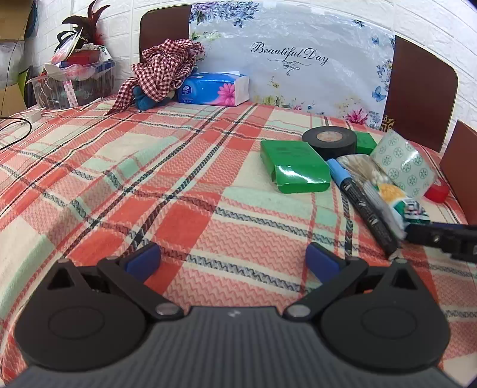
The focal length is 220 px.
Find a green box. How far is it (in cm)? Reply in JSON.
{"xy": [295, 170], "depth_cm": 20.5}
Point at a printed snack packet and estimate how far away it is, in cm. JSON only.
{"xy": [385, 185], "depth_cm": 17.8}
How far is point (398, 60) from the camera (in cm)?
32.0
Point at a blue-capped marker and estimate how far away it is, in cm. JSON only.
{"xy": [364, 203], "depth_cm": 17.7}
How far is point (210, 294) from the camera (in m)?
0.119
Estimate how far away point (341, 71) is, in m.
0.385
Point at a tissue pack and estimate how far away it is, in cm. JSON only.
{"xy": [213, 89], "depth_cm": 40.6}
